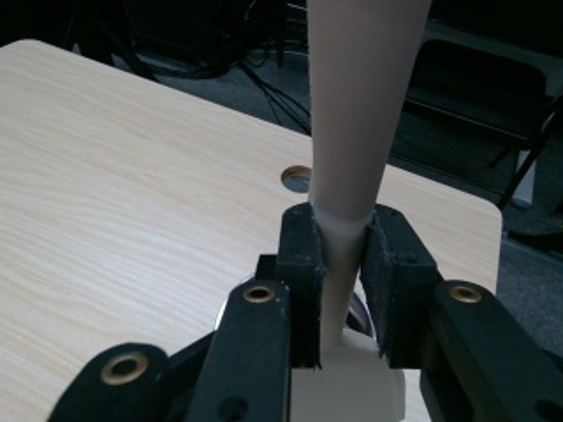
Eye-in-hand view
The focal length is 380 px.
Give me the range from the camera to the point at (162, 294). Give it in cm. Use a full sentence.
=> The distance from the camera to the point at (162, 294) is 37.5 centimeters.
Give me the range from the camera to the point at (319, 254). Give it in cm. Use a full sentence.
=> The distance from the camera to the point at (319, 254) is 8.1 centimeters.
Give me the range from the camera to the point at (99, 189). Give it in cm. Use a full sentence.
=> The distance from the camera to the point at (99, 189) is 45.9 centimeters.
